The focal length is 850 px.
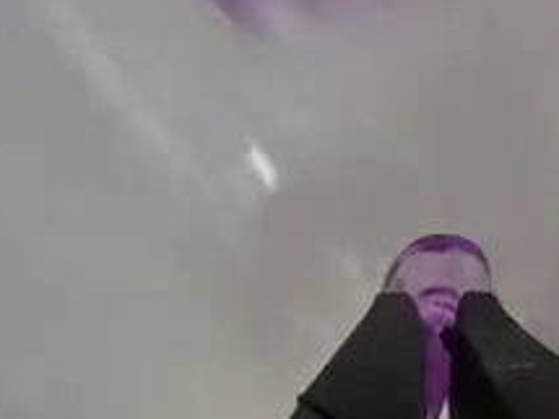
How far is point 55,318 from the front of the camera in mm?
221

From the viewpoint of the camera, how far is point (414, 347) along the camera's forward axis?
3.46 inches

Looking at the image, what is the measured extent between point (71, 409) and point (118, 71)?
8.6 centimetres

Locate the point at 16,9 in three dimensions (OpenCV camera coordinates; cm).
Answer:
(-6.4, -4.9, 21.6)

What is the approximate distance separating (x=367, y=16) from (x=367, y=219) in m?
0.048

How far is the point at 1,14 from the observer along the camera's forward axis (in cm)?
21.7

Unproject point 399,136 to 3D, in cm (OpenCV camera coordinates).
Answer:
(2.9, -1.7, 20.0)

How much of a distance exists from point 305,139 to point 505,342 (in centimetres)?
12.1

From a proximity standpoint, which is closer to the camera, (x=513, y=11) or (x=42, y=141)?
(x=513, y=11)

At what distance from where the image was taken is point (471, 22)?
7.66 inches

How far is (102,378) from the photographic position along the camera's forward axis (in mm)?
219

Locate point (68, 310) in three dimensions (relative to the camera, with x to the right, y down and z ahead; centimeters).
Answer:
(-5.2, 2.5, 22.0)

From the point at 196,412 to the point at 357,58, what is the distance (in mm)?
96

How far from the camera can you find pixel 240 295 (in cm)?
21.1

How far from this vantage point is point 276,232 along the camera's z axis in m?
0.208

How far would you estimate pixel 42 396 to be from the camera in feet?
0.732

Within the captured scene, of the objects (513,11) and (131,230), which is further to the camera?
(131,230)

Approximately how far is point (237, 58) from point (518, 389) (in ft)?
0.469

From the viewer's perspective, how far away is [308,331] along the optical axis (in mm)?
208

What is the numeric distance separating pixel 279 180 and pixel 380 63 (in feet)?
0.122

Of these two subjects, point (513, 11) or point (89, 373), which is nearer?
point (513, 11)
